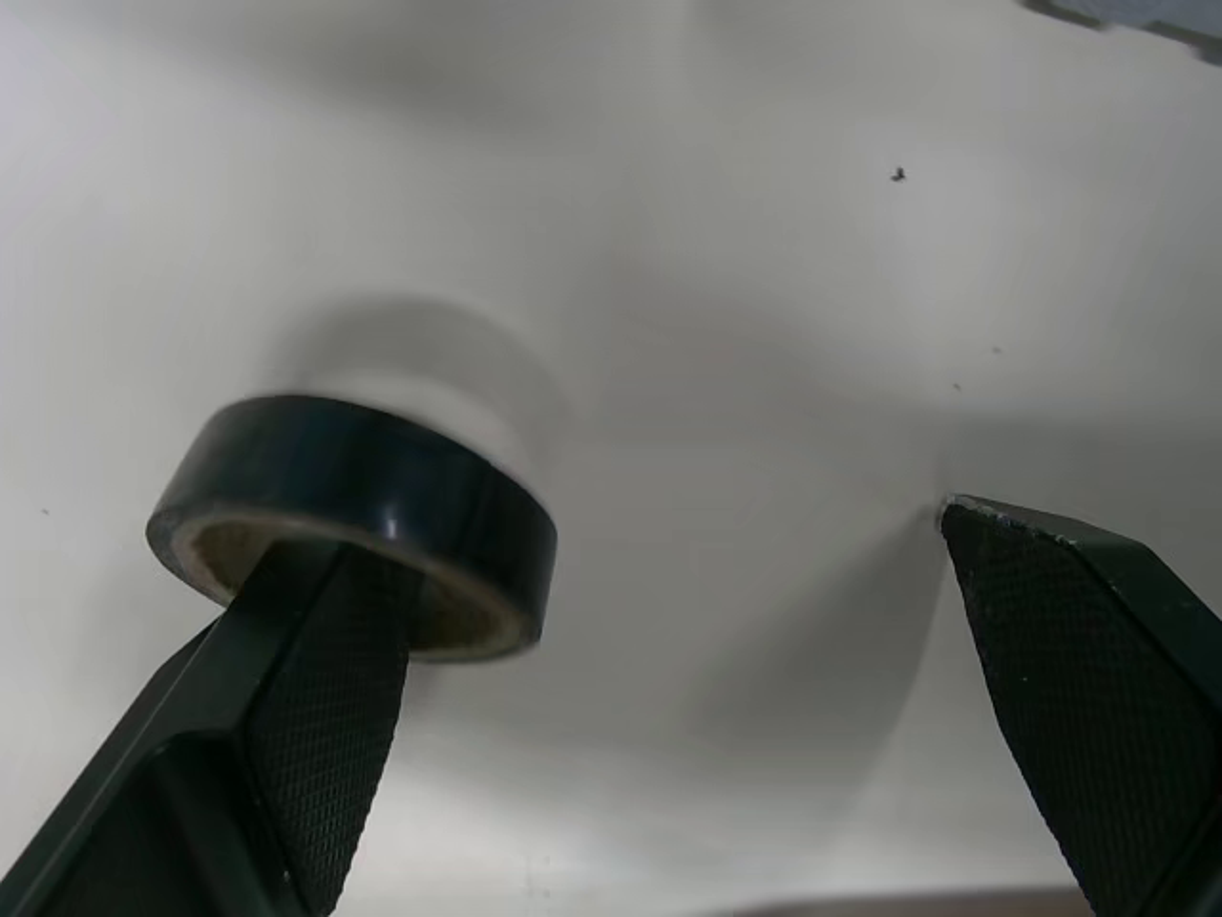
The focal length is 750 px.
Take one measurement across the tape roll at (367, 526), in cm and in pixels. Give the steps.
Actual size ~ 4.1 cm
Opposite edges: (173, 472), (550, 577)
Size in the image = sqrt((550 - 173)**2 + (577 - 472)**2) = 391 px
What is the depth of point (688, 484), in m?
0.099
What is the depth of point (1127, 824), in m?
0.066
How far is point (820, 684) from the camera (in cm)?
10.3
